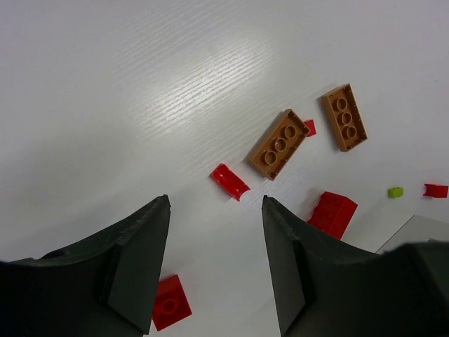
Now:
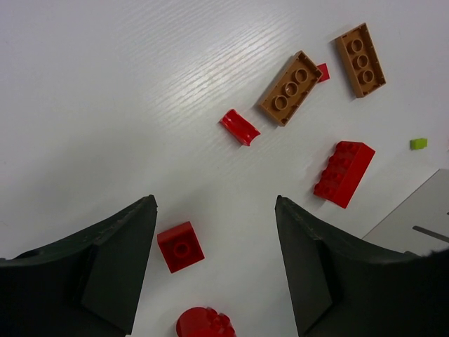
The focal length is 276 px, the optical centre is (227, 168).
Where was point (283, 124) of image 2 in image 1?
[272, 178]
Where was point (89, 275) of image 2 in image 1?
on the gripper
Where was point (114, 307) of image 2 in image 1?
on the gripper
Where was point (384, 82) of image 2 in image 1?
[365, 138]
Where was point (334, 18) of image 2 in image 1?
[320, 78]
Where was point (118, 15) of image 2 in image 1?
[114, 72]
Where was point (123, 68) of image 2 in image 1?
[117, 124]
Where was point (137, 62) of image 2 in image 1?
[131, 118]
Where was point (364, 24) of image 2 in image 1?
[348, 85]
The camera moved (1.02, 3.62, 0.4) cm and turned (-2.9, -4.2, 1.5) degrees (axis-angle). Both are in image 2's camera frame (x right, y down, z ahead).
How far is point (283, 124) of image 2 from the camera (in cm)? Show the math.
In image 1: (272, 178)
Lens distortion: small
Corrected for the turn = (272, 178) rotated by (2.9, 4.2, -1.5) degrees = (293, 163)
Disparity in y = 163 - 124 = 39 px
Pixels from centre = 163 - 168 = -5 px
Depth = (focal length × move down - pixels from centre × move ahead) / disparity = (276 × 3.62 - (-5) × 0.4) / 39 = (999.12 - (-2)) / 39 = 1001.12 / 39 = 25.7 cm
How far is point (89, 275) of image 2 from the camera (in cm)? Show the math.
In image 1: it moves with the camera, so can't triangulate
Estimated depth ≈ 8.0 cm
